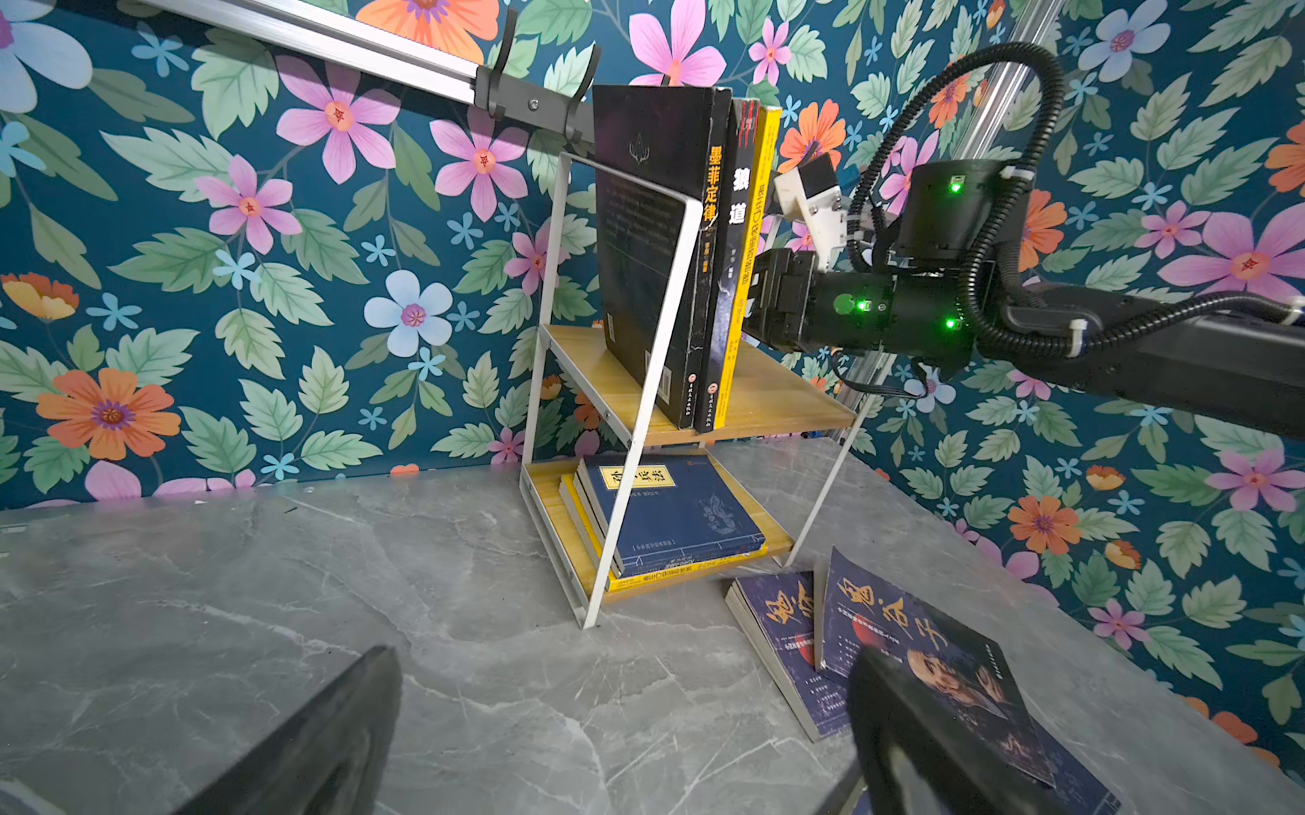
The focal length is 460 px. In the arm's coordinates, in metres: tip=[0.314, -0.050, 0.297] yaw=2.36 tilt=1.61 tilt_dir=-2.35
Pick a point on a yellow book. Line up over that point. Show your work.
Yellow book: pixel (768, 120)
Where the gripper would land: below the image
Offset right in the image ≈ 0.057 m
Offset up in the image ≈ 0.236 m
Image right, in the arm's axes = (cos(yaw), sin(yaw)) = (cos(2.36), sin(2.36)) = (-0.710, 0.704)
Image up, in the arm's axes = (-sin(yaw), cos(yaw)) = (-0.704, -0.710)
Move = offset right · image right + offset up · image up = 0.057 · (-0.710, 0.704) + 0.236 · (-0.704, -0.710) = (-0.207, -0.127) m
Goal = tip + move = (0.314, -0.050) + (-0.207, -0.127) = (0.107, -0.177) m
Length of the move = √((-0.207)² + (-0.127)²) = 0.243 m
Lined up already (within 0.02 m)? 0.243 ≥ 0.02, so no
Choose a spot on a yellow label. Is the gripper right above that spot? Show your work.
Yellow label: pixel (654, 477)
Where the gripper would land: below the image
Offset right in the image ≈ 0.081 m
Offset up in the image ≈ 0.386 m
Image right, in the arm's axes = (cos(yaw), sin(yaw)) = (cos(2.36), sin(2.36)) = (-0.710, 0.704)
Image up, in the arm's axes = (-sin(yaw), cos(yaw)) = (-0.704, -0.710)
Move = offset right · image right + offset up · image up = 0.081 · (-0.710, 0.704) + 0.386 · (-0.704, -0.710) = (-0.329, -0.217) m
Goal = tip + move = (0.314, -0.050) + (-0.329, -0.217) = (-0.015, -0.267) m
Length of the move = √((-0.329)² + (-0.217)²) = 0.394 m
Lined up (within 0.02 m)? 0.394 ≥ 0.02, so no
